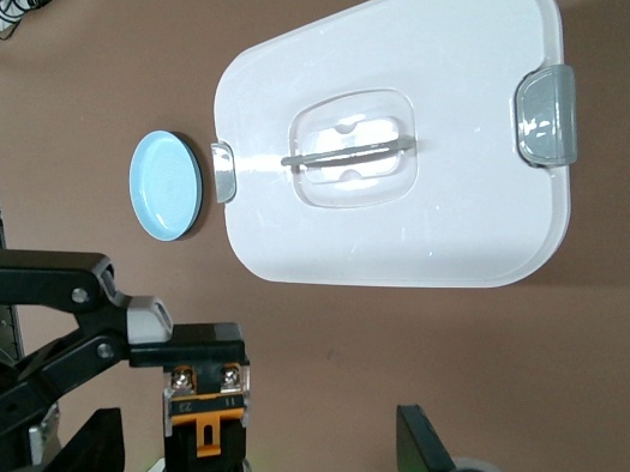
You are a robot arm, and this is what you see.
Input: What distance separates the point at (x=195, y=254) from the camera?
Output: 769 millimetres
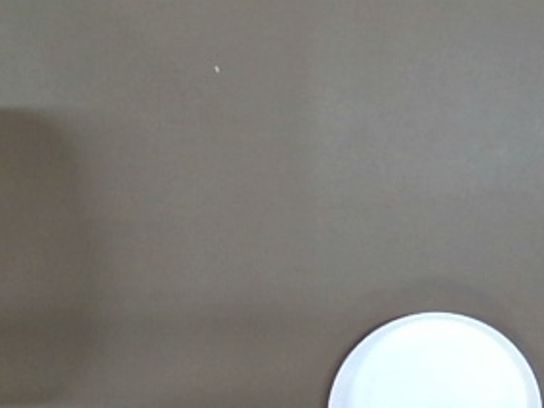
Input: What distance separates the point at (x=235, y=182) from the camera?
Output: 641 millimetres
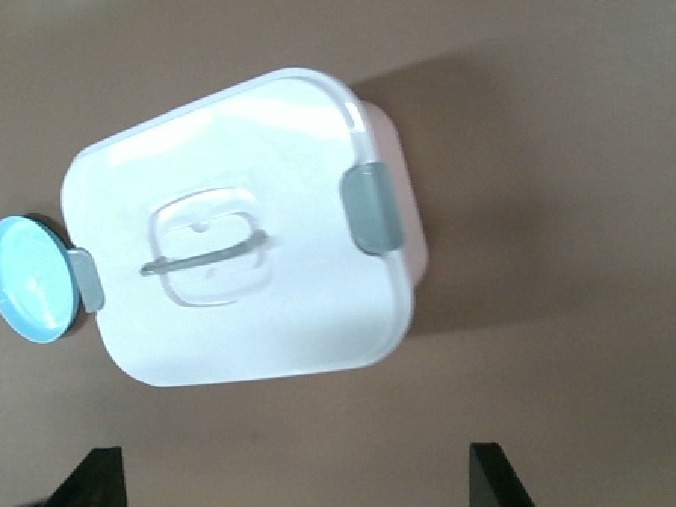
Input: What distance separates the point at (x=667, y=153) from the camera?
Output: 467 millimetres
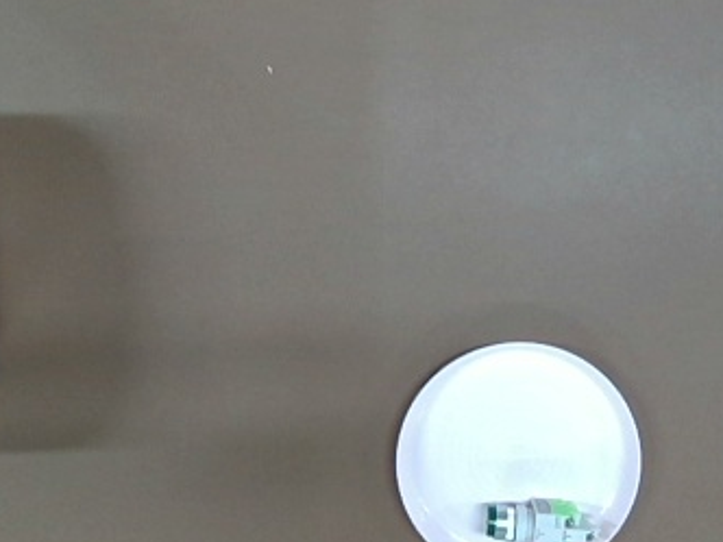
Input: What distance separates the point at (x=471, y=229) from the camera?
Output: 631 millimetres
